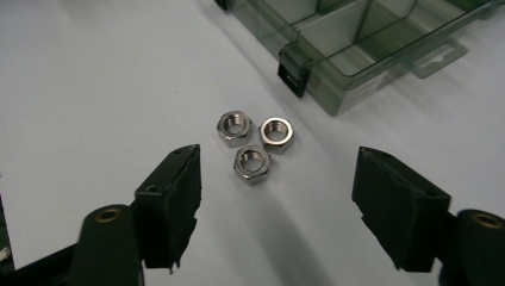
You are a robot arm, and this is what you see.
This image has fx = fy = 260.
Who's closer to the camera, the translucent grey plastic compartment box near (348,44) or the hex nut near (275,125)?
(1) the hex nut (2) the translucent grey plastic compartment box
(1) the hex nut
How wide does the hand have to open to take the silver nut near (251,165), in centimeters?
2.2 centimeters
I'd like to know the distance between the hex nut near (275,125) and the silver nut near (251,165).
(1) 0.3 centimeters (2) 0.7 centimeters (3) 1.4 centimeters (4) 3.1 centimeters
(4) 3.1 centimeters
